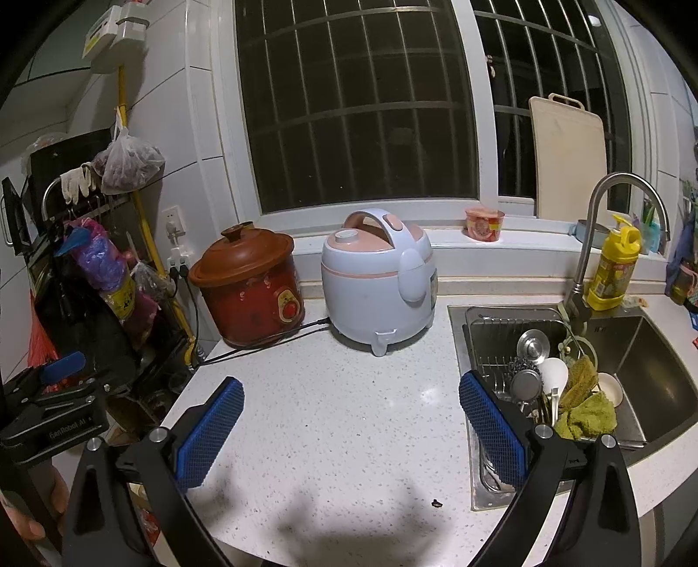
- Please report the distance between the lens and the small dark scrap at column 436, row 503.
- 241 millimeters
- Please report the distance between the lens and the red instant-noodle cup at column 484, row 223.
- 539 millimeters
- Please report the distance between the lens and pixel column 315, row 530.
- 229 millimeters
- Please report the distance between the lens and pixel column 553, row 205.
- 559 millimeters
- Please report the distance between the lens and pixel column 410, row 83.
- 488 millimeters
